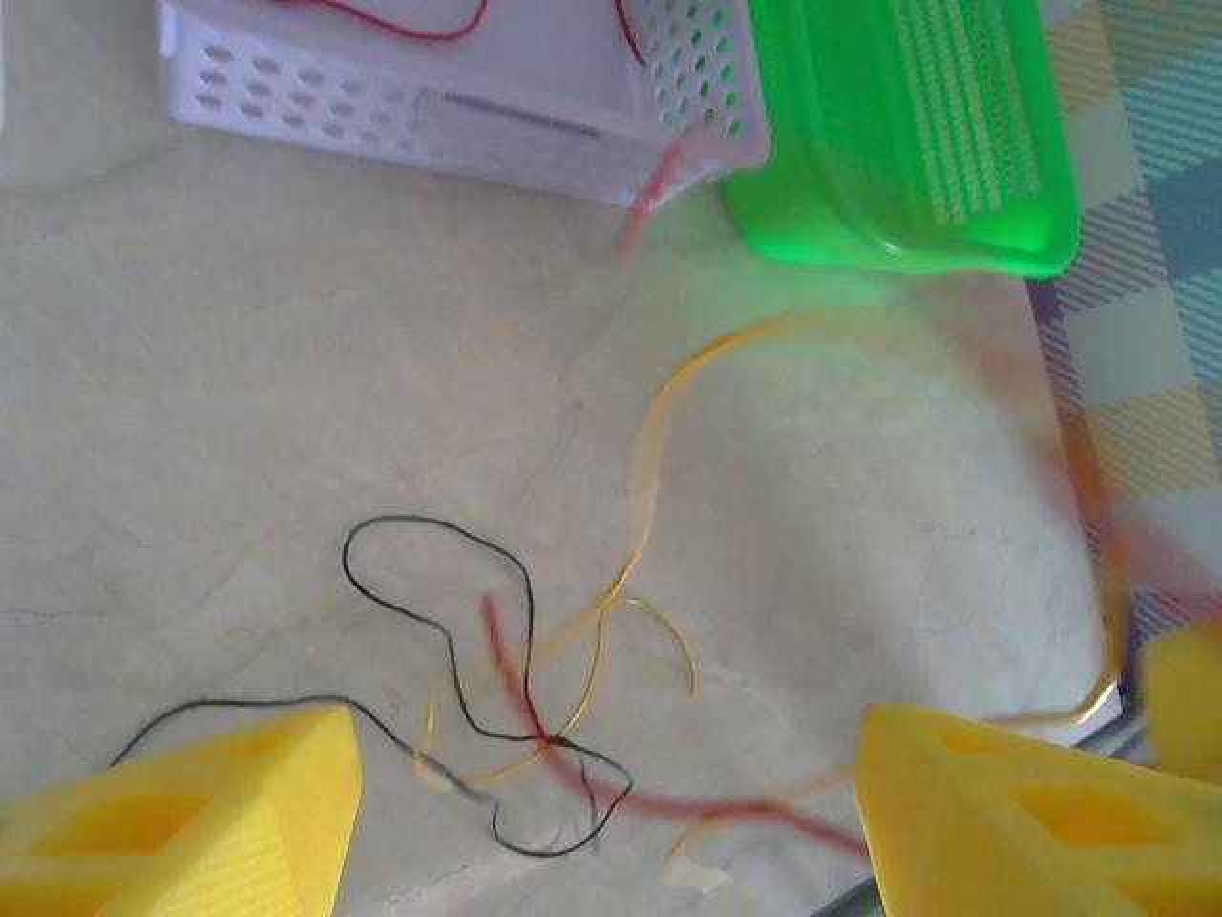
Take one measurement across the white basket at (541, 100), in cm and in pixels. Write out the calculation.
Physical span ≈ 25.0 cm
Edge pixels: (167, 103), (760, 103)
Span in pixels = 760 − 167 = 593 px
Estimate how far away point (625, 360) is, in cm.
38.8
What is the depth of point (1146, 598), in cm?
66.8
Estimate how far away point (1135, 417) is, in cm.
66.2
